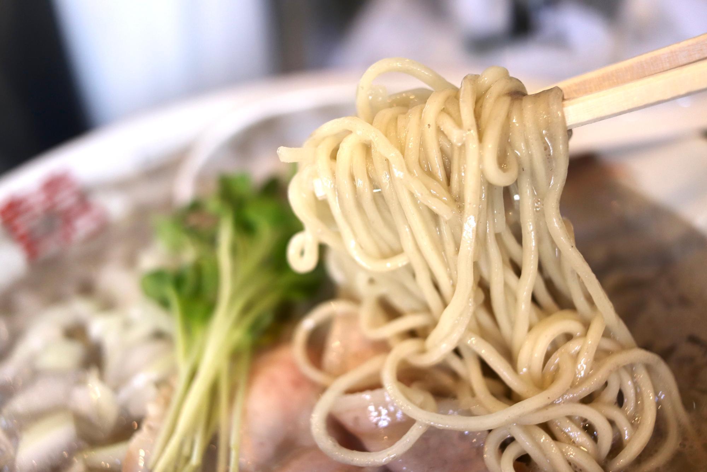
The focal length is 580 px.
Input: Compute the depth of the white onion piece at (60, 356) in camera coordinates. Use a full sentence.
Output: The camera's distance to the white onion piece at (60, 356) comes out to 12.0cm.
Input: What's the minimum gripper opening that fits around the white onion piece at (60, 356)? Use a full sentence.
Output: To fit around the white onion piece at (60, 356), the fingers should spread 0.7cm.
